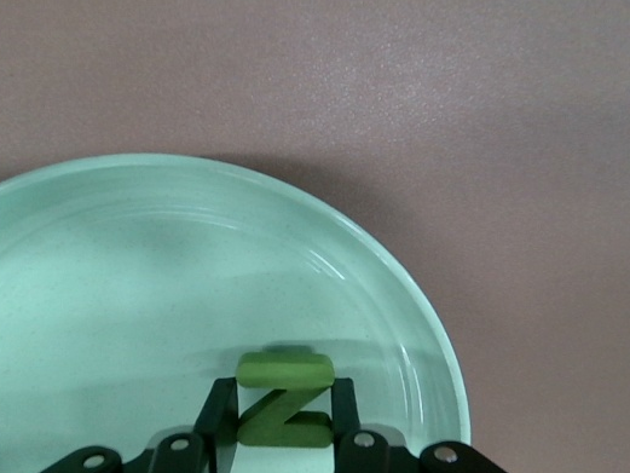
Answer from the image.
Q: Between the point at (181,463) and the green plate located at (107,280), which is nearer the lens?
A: The point at (181,463).
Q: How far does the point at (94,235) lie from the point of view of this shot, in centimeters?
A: 15.2 cm.
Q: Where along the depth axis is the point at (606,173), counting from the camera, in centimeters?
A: 16.5 cm.
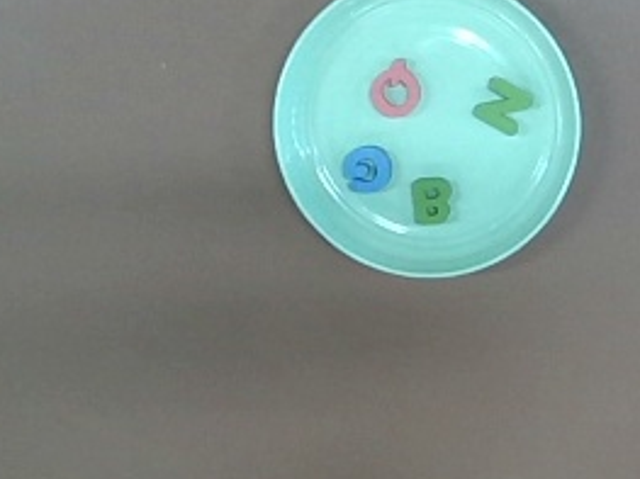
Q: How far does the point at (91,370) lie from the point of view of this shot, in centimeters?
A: 71.9 cm.
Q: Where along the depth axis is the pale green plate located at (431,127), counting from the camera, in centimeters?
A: 62.5 cm.
